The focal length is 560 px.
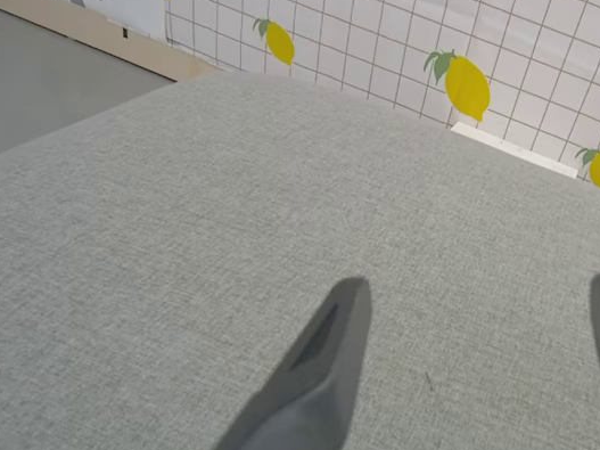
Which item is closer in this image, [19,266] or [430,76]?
[19,266]

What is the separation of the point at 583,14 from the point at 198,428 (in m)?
0.740

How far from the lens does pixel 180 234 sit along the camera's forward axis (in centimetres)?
28.1

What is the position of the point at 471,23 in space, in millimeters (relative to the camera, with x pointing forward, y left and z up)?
(793, -243, 294)

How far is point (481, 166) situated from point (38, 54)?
1042 mm

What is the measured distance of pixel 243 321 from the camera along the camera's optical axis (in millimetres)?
237

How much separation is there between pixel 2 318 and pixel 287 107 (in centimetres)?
22.5

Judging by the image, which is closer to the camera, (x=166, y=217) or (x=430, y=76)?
(x=166, y=217)

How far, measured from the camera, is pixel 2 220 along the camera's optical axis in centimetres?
28.8

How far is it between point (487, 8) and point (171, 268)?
682 millimetres

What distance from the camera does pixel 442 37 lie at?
82.8cm

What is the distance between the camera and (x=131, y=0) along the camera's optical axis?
109.0 centimetres

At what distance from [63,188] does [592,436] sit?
0.872ft

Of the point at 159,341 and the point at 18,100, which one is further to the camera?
the point at 18,100

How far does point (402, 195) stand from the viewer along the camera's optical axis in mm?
316

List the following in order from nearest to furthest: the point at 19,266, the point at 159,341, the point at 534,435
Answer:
the point at 534,435 < the point at 159,341 < the point at 19,266

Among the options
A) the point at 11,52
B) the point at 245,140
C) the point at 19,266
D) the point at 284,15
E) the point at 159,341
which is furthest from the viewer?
the point at 11,52

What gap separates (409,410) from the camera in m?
0.200

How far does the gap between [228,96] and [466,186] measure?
0.177m

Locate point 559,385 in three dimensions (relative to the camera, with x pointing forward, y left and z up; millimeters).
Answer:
(210, -103, -65)

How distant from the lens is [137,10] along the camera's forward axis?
109.6 centimetres

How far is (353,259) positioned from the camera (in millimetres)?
268

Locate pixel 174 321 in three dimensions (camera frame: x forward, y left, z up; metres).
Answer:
(0.236, 0.046, -0.037)
